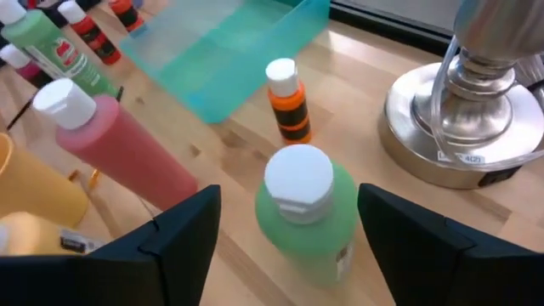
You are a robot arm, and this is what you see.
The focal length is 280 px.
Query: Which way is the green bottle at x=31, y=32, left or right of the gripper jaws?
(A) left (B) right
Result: A
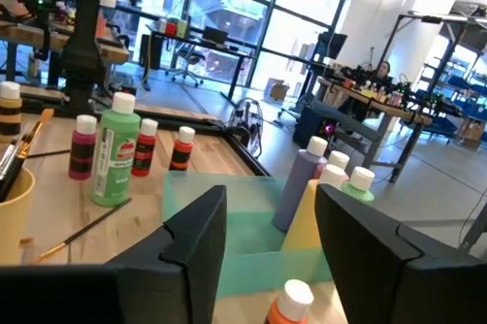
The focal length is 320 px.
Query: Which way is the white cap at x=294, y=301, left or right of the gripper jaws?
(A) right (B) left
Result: A
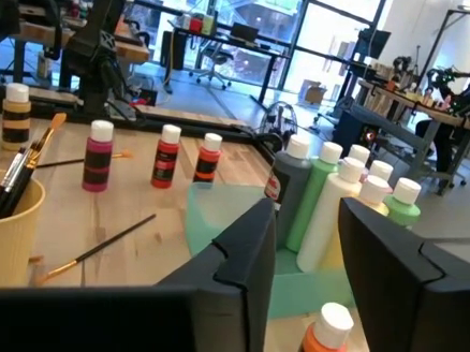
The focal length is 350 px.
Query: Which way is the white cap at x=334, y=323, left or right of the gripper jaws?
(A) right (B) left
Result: A
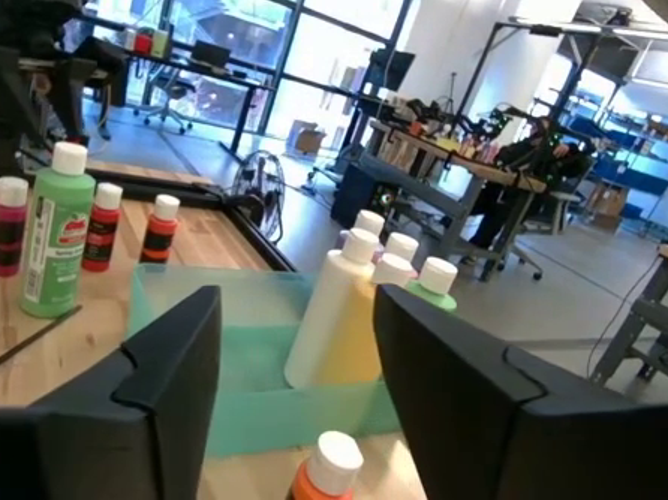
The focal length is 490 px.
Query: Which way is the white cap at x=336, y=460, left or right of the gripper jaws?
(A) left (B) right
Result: B
